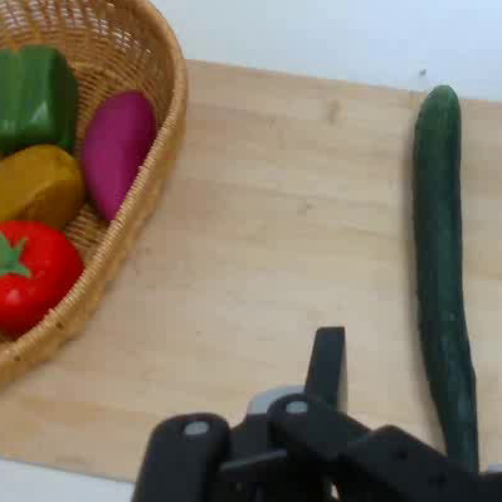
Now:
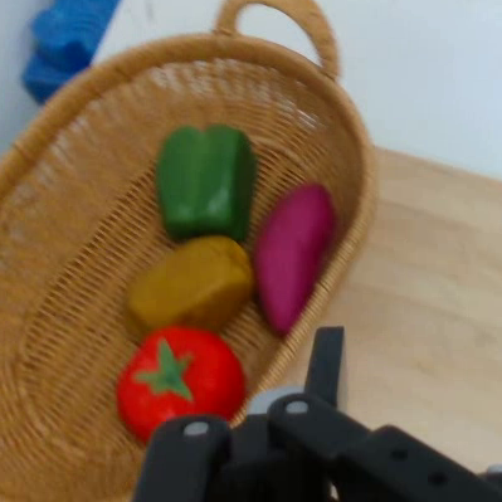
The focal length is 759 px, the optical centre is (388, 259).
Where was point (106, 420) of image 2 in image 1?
out of view
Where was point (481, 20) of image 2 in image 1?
out of view
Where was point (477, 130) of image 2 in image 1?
[285, 38]
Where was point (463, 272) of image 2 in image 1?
[283, 156]
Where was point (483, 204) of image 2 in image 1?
[295, 98]
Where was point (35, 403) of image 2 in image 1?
out of view
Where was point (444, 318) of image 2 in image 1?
[269, 197]
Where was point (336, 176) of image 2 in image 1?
[155, 86]
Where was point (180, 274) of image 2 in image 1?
[10, 179]
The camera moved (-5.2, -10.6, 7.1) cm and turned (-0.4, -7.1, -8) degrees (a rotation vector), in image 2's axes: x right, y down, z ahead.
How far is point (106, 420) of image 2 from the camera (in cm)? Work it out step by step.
Same point in image 1: out of view, so can't triangulate
Depth ≈ 53.2 cm
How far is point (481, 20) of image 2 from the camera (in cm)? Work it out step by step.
Same point in image 1: out of view, so can't triangulate
Depth ≈ 69.7 cm
